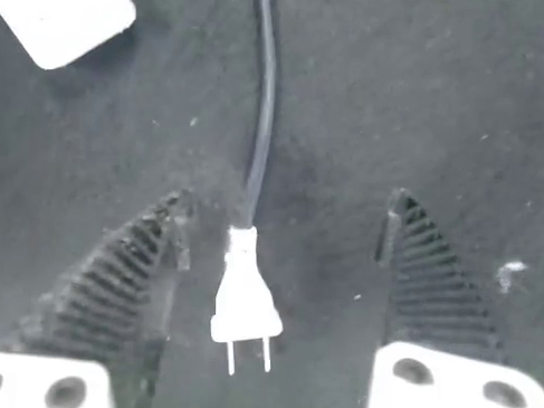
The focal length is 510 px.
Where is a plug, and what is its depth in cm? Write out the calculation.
Position in the image: (247, 315)
Opposite edges: (216, 300), (272, 300)
Size in pixels = 272 - 216 = 56 px
Real size ≈ 1.8 cm
Depth = focal length × real size / size in pixels = 510 × 1.8 / 56 = 16.4 cm
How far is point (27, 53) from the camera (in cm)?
15.3
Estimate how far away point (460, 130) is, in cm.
17.2
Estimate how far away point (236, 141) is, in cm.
16.6
